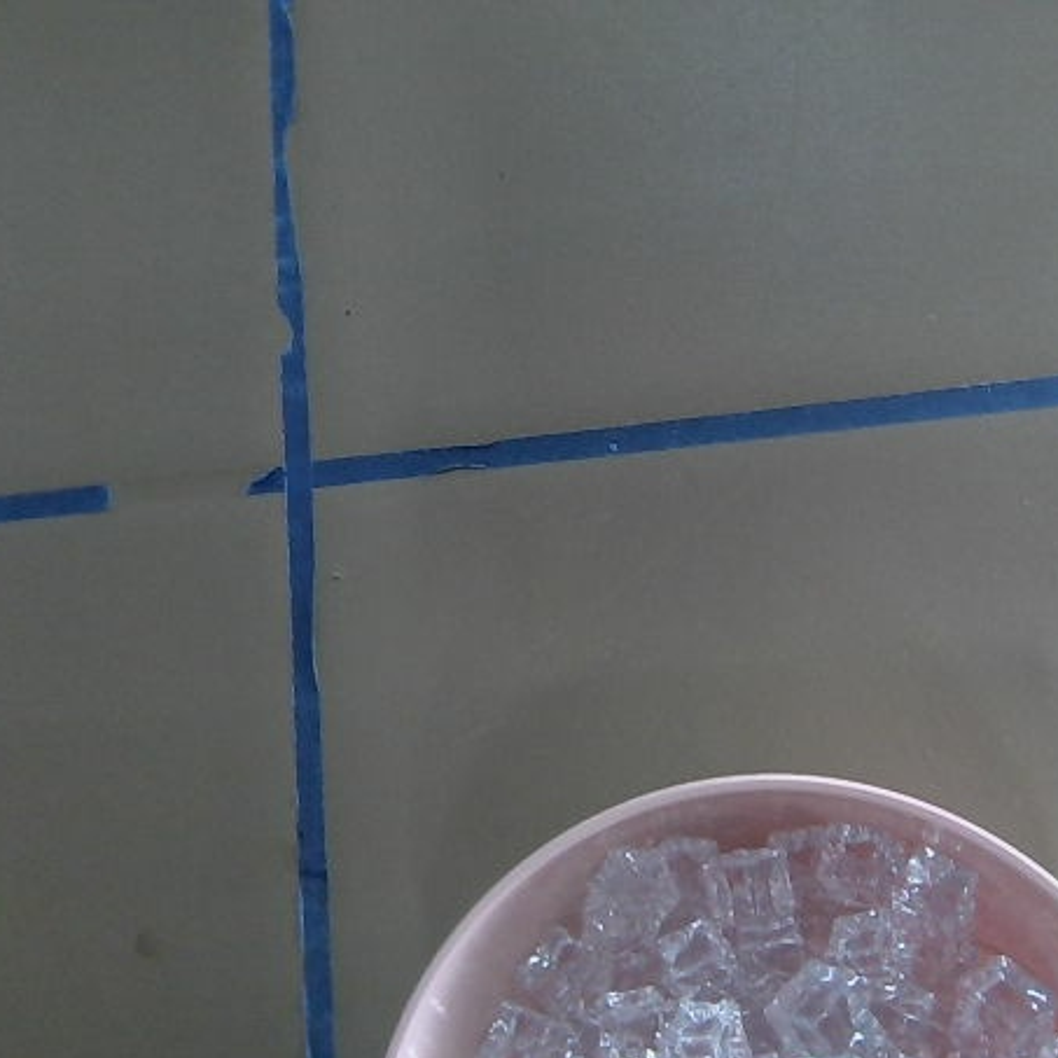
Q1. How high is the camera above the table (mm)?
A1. It's 367mm up.

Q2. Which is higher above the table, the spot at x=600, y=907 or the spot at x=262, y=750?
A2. It's the spot at x=600, y=907.

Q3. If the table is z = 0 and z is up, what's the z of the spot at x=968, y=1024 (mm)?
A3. Its height is 39mm.

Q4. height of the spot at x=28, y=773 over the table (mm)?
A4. It's 0mm up.

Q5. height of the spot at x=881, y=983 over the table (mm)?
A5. It's 44mm up.

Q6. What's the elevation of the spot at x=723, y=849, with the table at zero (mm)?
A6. Its height is 50mm.

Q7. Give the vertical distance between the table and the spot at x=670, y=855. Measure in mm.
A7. It's 50mm up.

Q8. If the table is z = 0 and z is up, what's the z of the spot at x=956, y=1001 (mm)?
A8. Its height is 39mm.

